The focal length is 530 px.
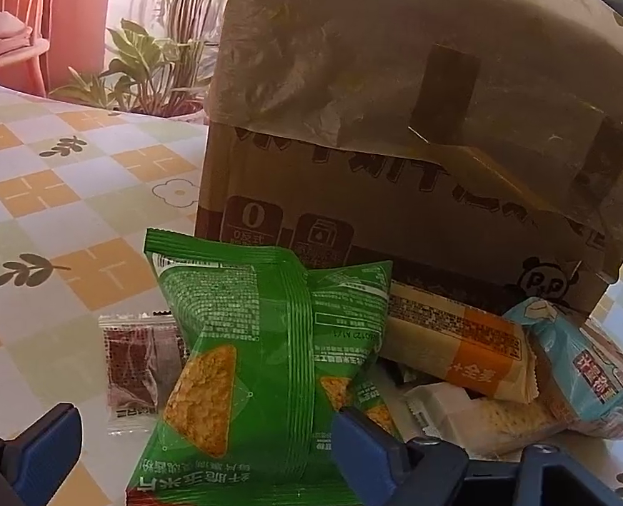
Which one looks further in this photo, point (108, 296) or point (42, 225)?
point (42, 225)

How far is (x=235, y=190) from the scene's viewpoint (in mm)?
319

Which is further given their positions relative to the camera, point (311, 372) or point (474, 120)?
point (474, 120)

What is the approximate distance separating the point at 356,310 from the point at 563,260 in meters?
0.177

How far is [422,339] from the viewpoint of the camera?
0.279m

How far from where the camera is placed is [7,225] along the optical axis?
1.069ft

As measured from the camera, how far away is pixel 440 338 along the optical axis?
278 mm

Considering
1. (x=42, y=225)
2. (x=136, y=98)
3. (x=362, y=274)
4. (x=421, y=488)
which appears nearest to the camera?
(x=421, y=488)

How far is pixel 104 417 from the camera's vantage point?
0.769 feet

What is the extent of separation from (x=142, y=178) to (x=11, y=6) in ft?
1.832

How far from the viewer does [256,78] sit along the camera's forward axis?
0.911 feet

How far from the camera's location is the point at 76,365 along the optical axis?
9.99 inches

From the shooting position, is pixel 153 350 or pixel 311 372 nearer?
pixel 311 372

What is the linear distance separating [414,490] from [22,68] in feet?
3.053

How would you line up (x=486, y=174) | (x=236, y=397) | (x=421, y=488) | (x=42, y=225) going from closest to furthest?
(x=421, y=488) < (x=236, y=397) < (x=486, y=174) < (x=42, y=225)

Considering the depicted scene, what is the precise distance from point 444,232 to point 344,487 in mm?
171

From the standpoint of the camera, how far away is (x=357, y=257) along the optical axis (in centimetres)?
34.1

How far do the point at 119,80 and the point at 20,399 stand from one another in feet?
2.822

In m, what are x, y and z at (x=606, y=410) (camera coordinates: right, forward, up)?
(0.158, 0.241, -0.077)

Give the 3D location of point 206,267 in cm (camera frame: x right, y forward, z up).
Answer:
(-4.8, 24.1, -0.7)

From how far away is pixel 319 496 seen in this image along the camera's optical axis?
214mm

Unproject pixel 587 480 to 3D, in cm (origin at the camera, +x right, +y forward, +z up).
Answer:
(5.3, 8.2, -3.9)

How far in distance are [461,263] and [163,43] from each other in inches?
33.58
